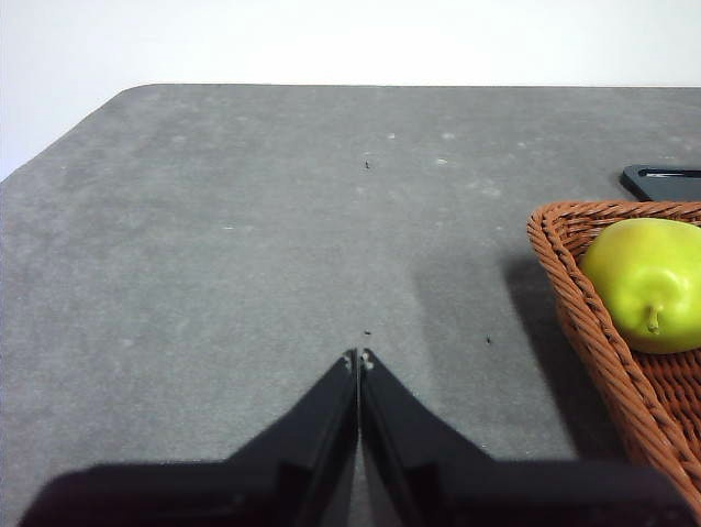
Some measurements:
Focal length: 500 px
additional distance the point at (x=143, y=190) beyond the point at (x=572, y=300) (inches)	8.9
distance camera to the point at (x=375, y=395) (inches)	4.0
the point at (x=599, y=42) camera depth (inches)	27.7
